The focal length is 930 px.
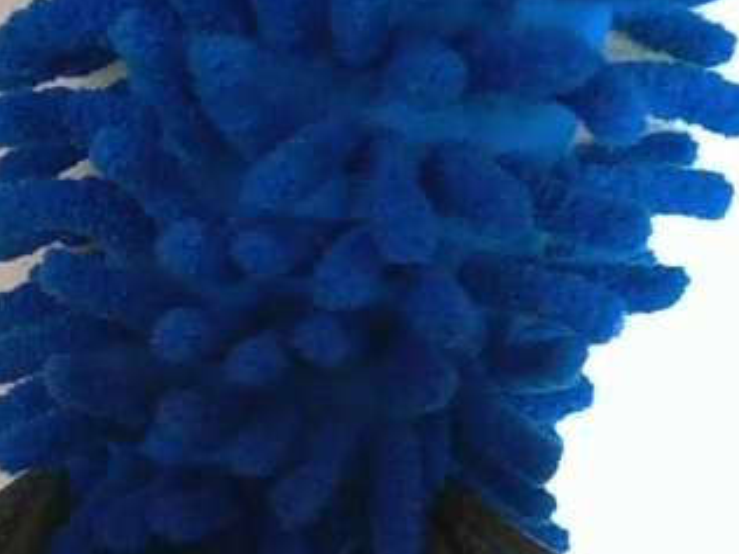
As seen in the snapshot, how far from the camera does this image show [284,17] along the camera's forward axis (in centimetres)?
10.6

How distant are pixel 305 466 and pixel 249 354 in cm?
1.6

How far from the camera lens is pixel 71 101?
0.377ft

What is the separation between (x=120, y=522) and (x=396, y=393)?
0.04m

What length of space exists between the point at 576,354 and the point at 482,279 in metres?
0.02

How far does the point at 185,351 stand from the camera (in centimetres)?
10.9

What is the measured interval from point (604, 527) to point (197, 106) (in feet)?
0.32

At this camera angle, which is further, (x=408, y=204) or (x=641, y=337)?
(x=641, y=337)

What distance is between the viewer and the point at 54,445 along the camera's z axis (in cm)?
11.9

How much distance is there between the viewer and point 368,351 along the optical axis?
113mm

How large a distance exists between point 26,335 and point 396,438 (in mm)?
52

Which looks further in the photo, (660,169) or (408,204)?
(660,169)

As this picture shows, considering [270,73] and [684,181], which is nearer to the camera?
[270,73]

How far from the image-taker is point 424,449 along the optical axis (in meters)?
0.12

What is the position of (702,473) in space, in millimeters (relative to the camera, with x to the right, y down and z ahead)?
(53, 32, 154)

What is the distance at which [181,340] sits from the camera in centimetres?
10.9

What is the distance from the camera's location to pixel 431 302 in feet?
0.37

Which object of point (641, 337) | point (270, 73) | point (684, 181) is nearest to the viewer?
point (270, 73)

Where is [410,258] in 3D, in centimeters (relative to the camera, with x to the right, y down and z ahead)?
(0.4, -0.2, 10.8)

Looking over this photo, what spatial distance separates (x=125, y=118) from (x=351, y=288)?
3.4cm

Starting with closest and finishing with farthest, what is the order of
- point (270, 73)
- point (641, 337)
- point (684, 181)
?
point (270, 73) → point (684, 181) → point (641, 337)

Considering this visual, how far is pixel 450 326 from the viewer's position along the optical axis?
0.367ft

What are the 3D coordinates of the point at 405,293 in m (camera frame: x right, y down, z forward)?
(0.004, 0.002, 0.112)
